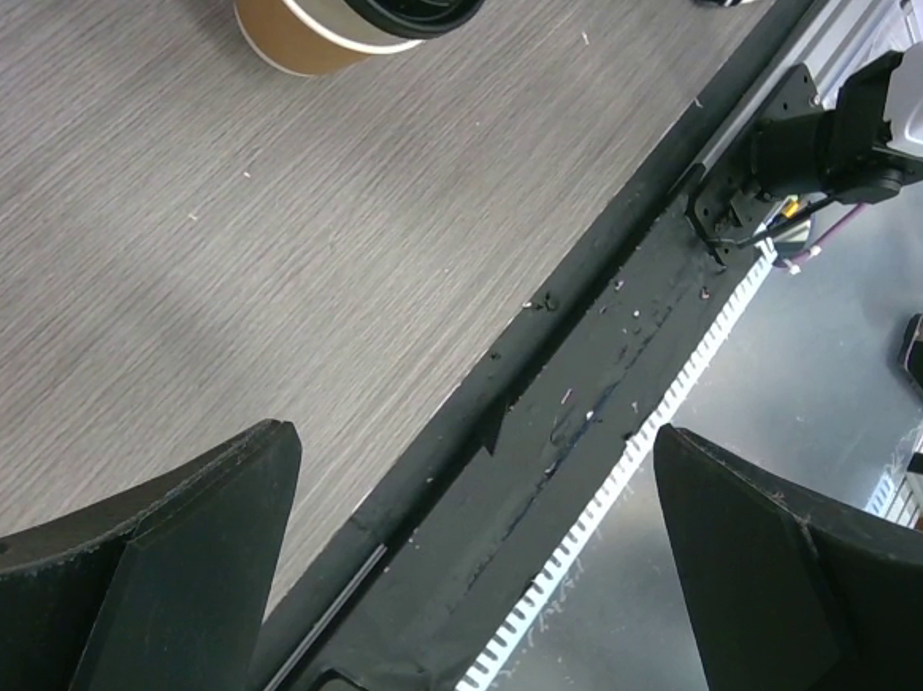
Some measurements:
hand lateral shift for the coffee cup at (313, 22) ... 6.2 cm to the left.
gripper advance to level with the coffee cup at (313, 22) ... 16.9 cm.
